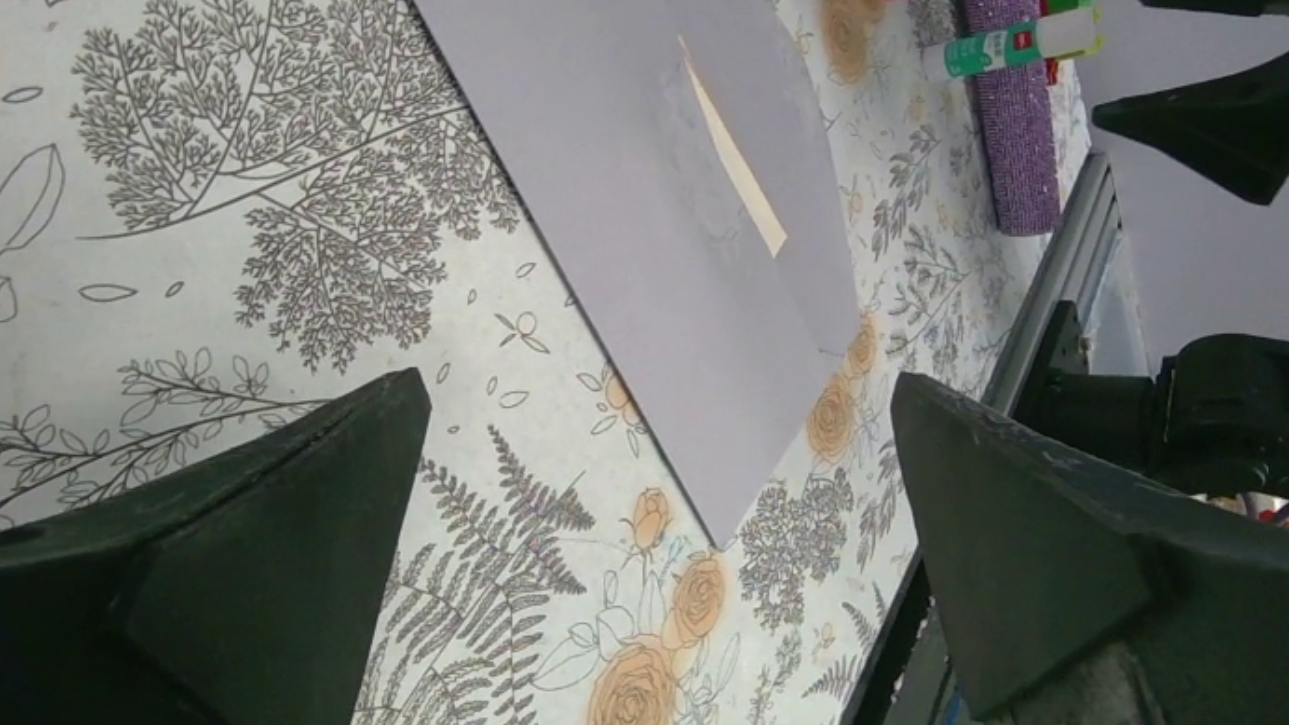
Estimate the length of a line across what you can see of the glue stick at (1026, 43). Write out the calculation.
True span ~ 8.6 cm
Edge pixels: (923, 69), (1095, 26)
Span in the image = sqrt((1095 - 923)**2 + (69 - 26)**2) = 177 px
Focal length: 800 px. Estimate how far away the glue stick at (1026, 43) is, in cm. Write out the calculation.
Distance = focal length * true span / span in the image = 800 * 8.6 / 177 = 38.9 cm
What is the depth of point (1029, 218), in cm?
48.8
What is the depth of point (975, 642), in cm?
11.0
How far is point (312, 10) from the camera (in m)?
0.181
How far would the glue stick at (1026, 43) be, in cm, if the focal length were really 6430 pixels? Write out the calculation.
Distance = focal length * true span / span in the image = 6430 * 8.6 / 177 = 312.4 cm
